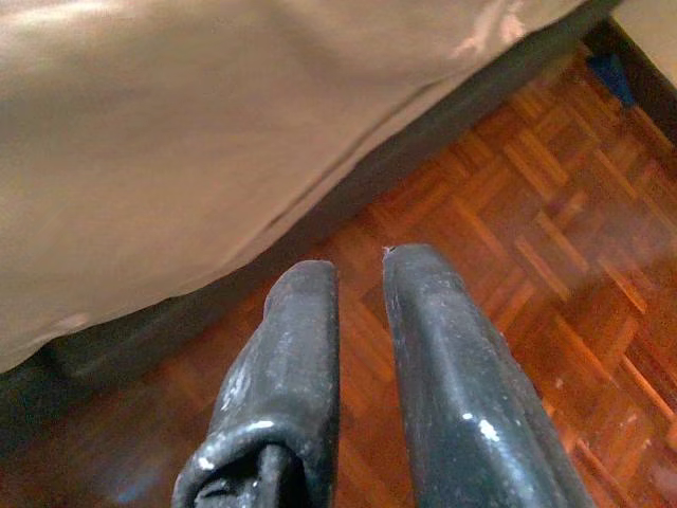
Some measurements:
Q1. Identify the one closer to the camera: the parquet floor near (549,213) or the spot at (270,354).
A1. The spot at (270,354).

Q2. Order the spot at (579,289) and the spot at (605,102) by distance to the camera: which is closest?
A2. The spot at (579,289).

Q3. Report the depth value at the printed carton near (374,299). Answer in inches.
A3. Not in view.

